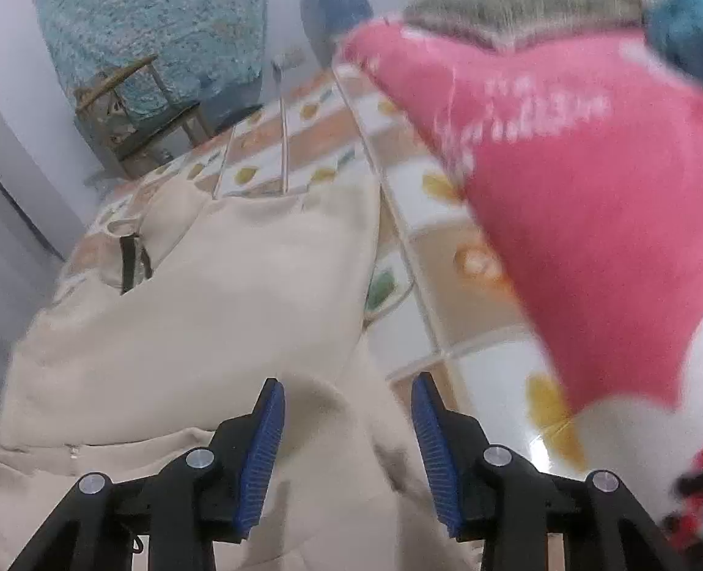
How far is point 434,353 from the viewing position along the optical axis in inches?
7.58

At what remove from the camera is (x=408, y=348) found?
203 mm

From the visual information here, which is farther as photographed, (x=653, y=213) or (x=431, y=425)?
(x=653, y=213)

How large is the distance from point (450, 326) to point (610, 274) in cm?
9.3

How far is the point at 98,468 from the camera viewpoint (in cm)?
19.9

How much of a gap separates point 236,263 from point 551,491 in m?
0.261

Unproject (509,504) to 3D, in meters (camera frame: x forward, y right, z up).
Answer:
(0.061, 0.032, -0.043)

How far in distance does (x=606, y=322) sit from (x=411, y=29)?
25.08 inches

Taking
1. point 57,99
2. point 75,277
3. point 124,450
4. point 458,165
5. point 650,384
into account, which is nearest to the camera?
point 650,384

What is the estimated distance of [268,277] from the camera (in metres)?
0.254

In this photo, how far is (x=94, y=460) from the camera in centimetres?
20.1

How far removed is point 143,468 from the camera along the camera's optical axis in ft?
0.650

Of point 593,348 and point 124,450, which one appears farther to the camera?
point 124,450

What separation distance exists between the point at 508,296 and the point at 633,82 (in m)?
0.348

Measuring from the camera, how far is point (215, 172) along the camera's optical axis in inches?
20.18

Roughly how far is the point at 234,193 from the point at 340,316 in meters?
0.294

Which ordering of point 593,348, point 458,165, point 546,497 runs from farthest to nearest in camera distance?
point 458,165, point 593,348, point 546,497

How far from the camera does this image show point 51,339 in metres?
0.338

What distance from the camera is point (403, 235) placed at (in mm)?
262

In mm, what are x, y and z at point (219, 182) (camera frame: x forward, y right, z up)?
(480, -178, 141)

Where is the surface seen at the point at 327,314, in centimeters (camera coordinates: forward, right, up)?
(22.2, -1.4, -1.7)

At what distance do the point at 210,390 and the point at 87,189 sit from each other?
6.710 feet

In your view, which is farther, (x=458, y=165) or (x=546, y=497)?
(x=458, y=165)
